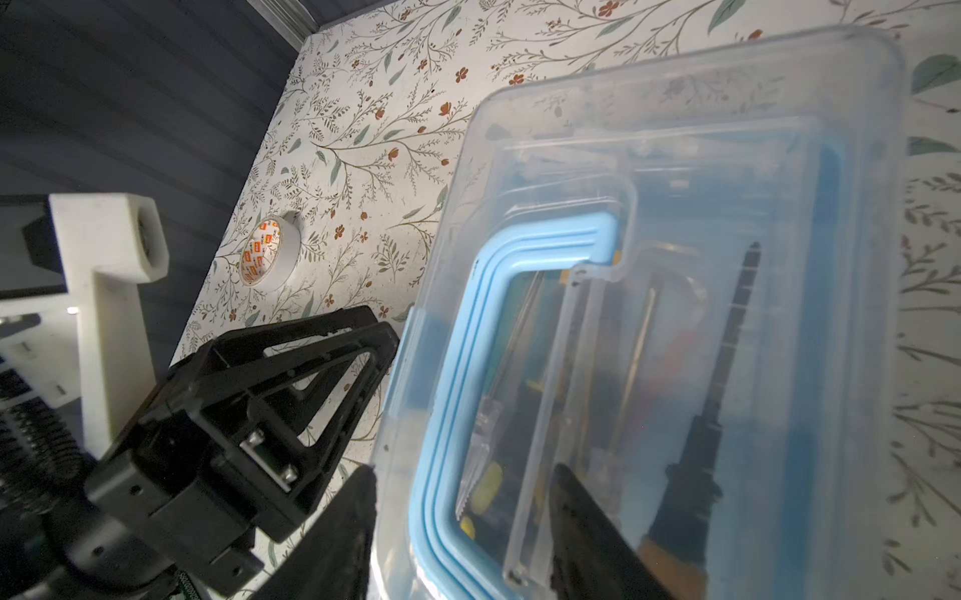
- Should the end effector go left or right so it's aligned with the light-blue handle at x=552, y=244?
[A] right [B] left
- A
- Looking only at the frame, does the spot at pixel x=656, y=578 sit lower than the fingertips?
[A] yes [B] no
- A
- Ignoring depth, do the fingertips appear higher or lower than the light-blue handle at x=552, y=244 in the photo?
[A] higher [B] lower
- B
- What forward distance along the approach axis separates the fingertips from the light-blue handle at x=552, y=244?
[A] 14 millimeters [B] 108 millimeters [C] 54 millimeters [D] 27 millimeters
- C
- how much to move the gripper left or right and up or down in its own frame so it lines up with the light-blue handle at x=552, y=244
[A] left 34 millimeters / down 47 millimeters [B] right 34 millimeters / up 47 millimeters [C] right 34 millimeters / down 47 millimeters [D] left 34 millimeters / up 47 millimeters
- B
